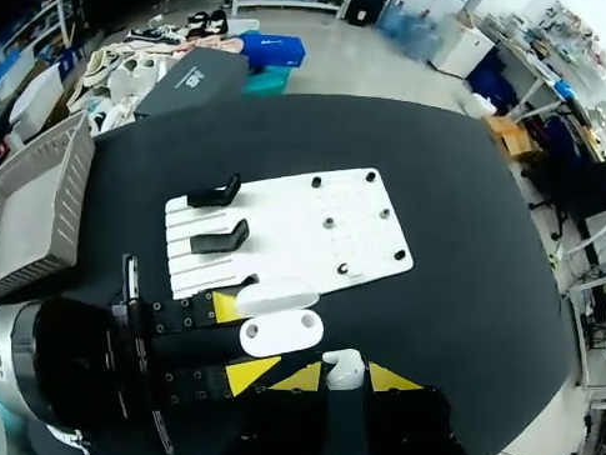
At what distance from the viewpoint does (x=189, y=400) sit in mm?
124

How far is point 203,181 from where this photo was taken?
0.341 m

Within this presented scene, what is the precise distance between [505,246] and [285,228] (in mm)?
386

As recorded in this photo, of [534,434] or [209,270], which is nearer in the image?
[209,270]

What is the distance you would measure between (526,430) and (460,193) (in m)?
1.765

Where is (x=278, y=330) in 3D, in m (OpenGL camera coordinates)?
(-0.016, -0.059, -0.143)

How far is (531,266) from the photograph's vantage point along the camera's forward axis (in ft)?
1.204

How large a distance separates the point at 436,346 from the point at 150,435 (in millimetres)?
333

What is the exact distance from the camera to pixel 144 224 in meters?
0.307

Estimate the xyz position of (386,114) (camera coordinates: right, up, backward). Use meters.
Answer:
(0.149, 0.221, -0.452)

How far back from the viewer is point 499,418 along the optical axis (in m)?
0.243

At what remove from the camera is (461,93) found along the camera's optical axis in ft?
6.616

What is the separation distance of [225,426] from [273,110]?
455mm

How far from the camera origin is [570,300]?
3.985 feet

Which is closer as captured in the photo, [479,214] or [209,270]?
[209,270]

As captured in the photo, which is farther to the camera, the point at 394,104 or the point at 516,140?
the point at 516,140

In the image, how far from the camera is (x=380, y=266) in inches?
12.40

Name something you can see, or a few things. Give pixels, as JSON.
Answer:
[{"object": "small white earbud", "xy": [341, 368]}]
